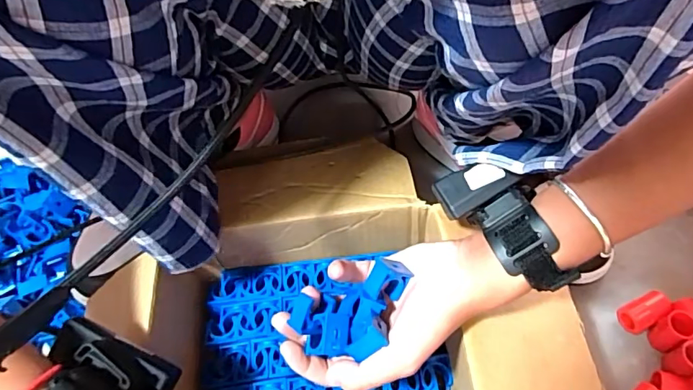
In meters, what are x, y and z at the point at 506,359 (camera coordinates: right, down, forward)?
(0.106, 0.109, 0.315)

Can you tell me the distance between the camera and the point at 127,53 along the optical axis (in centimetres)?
22.1

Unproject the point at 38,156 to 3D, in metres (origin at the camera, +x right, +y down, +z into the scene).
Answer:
(-0.131, -0.016, 0.226)

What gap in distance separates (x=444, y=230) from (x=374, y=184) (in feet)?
0.240

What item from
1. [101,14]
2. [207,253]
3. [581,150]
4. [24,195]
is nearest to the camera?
[101,14]

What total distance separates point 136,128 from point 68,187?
6.8 cm

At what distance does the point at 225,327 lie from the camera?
0.409 meters

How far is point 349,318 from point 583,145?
177 millimetres

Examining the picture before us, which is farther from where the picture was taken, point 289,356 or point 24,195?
point 24,195

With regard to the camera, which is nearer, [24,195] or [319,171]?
[319,171]

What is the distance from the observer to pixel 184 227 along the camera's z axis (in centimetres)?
33.0

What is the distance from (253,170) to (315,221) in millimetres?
78

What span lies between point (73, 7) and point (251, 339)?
0.279 metres

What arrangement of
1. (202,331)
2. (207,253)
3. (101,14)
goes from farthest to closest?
(202,331), (207,253), (101,14)

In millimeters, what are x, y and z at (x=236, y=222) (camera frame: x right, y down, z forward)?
(-82, 21, 386)

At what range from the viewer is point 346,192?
0.399m

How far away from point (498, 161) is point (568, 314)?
0.136 meters

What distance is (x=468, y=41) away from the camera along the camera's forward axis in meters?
0.203

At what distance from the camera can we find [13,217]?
0.503 metres

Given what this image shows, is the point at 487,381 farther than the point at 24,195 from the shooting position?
No

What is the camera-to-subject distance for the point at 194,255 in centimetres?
34.9

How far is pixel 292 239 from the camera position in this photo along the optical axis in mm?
407

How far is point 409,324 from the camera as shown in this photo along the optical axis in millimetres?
298
